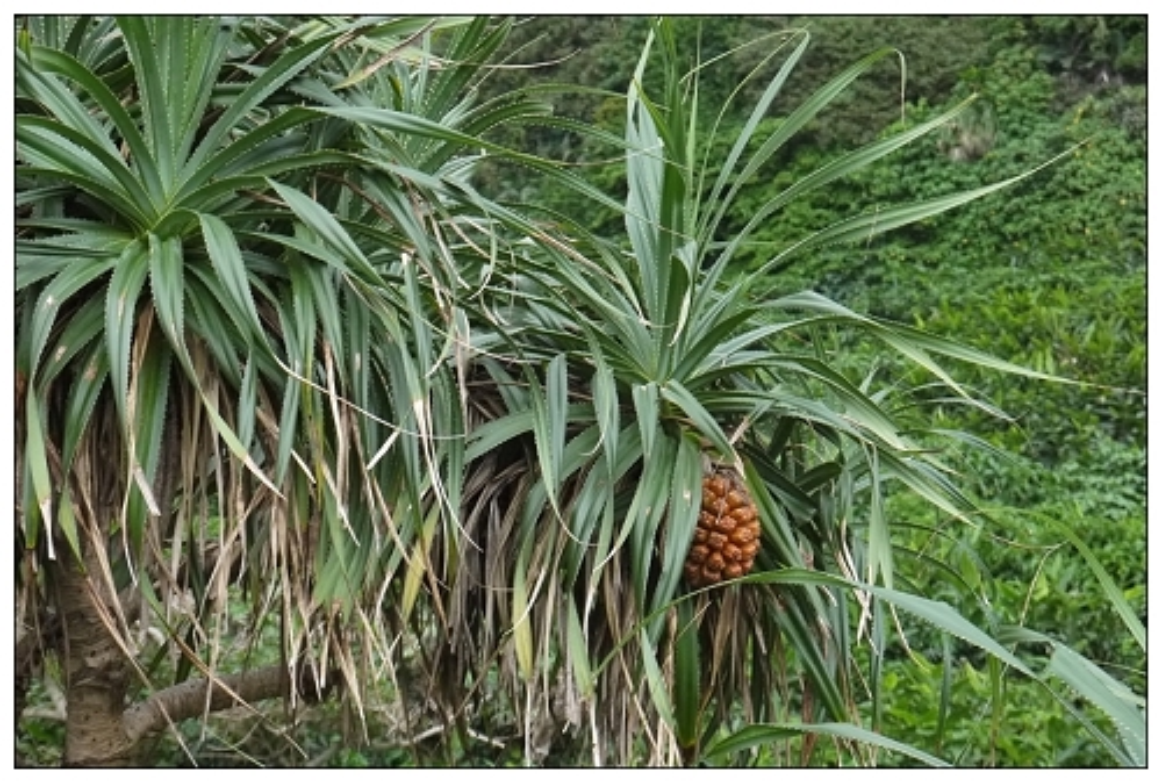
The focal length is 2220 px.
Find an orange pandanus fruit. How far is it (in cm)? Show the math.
Pixel: (723, 530)
Edges: (714, 584), (733, 472)
Apparent size = √((733 - 714)² + (584 - 472)²) = 114 px
True size ≈ 18.8 cm
Distance = focal length × true size / apparent size = 2220 × 18.8 / 114 = 366.1 cm
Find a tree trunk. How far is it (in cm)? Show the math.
Pixel: (91, 670)
Edges: (66, 547), (103, 765)
Apparent size = √((103 - 66)² + (765 - 547)²) = 221 px
True size ≈ 38.9 cm
Distance = focal length × true size / apparent size = 2220 × 38.9 / 221 = 390.8 cm
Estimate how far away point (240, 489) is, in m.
3.418
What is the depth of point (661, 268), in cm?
374.4
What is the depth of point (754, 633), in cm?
389.6
